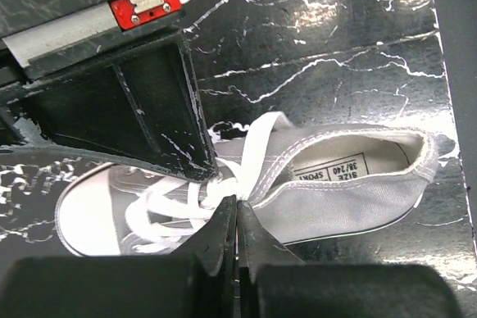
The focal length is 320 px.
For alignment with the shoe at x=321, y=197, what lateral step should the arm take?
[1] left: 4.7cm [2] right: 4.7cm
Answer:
2
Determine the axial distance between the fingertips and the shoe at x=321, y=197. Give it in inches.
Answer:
1.0in
